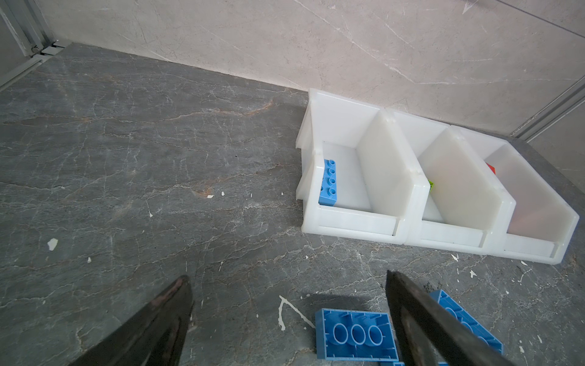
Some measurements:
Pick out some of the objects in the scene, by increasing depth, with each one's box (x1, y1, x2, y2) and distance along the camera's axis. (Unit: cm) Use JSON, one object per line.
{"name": "blue toy brick", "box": [315, 309, 399, 362], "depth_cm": 17.1}
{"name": "blue toy brick", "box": [319, 159, 337, 206], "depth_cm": 24.9}
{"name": "white plastic bin", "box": [296, 89, 430, 244], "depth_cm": 26.3}
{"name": "white plastic bin", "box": [388, 110, 515, 254], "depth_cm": 27.5}

